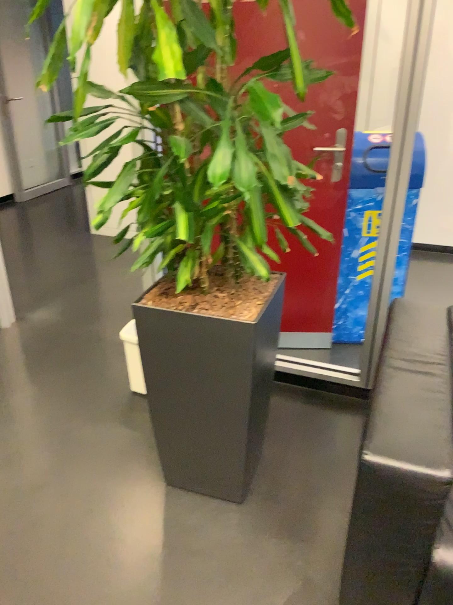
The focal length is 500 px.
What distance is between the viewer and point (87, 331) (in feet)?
9.41

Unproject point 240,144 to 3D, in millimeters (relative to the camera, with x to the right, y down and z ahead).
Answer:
(35, -350, 1162)

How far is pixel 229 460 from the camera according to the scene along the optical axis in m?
1.68

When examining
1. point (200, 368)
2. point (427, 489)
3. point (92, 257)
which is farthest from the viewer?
point (92, 257)

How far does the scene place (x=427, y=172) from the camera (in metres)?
3.85

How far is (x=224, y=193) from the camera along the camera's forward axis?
1.39 meters

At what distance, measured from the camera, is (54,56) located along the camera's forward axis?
121 centimetres

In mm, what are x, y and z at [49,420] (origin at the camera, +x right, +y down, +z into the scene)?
(-759, 537, 2170)

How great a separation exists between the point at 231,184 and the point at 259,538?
3.71 feet

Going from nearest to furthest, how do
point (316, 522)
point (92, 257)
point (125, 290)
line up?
point (316, 522)
point (125, 290)
point (92, 257)

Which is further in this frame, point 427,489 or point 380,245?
point 380,245

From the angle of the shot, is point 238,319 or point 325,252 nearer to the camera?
point 238,319

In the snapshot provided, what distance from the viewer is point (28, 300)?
3.25m

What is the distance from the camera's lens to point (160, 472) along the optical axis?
6.11 feet

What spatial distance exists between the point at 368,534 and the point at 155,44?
3.94ft

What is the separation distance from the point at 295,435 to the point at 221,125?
134cm

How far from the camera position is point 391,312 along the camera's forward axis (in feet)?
6.02

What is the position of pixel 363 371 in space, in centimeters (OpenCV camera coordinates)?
(64, 35, 235)

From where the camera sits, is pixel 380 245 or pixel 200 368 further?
pixel 380 245

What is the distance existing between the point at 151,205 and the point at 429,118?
119 inches

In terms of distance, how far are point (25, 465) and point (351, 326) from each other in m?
1.71

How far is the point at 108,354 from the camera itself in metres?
2.64

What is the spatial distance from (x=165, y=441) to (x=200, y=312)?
56 centimetres
